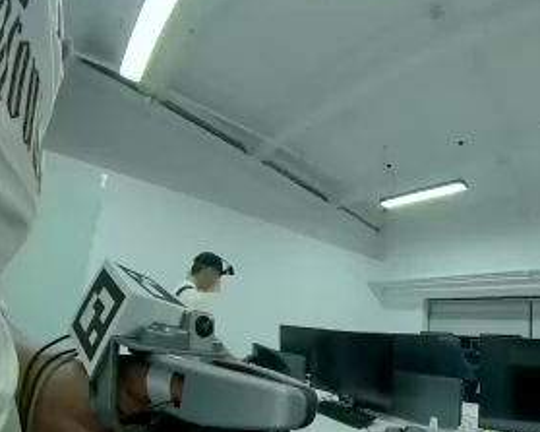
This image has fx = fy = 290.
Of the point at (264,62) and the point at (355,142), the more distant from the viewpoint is the point at (355,142).
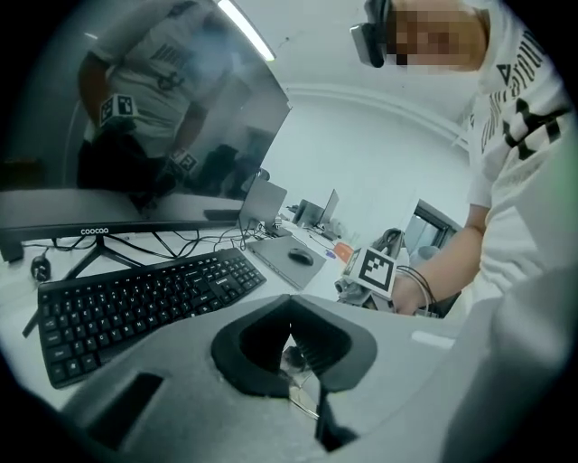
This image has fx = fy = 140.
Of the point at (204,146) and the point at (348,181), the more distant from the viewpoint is the point at (348,181).
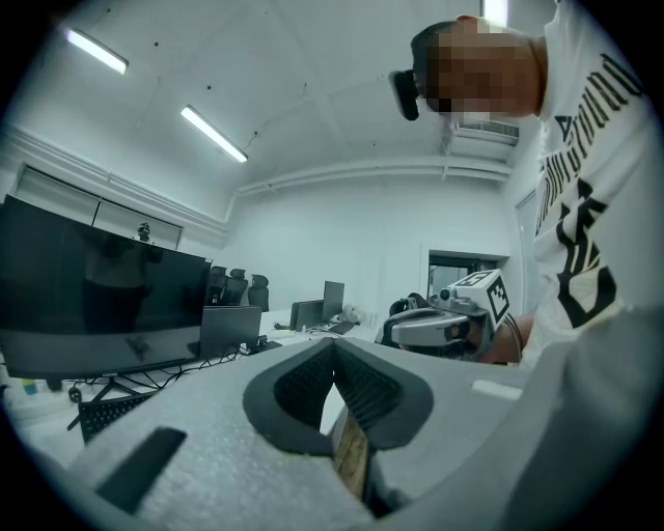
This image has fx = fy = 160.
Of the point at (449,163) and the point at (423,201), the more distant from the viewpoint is the point at (423,201).
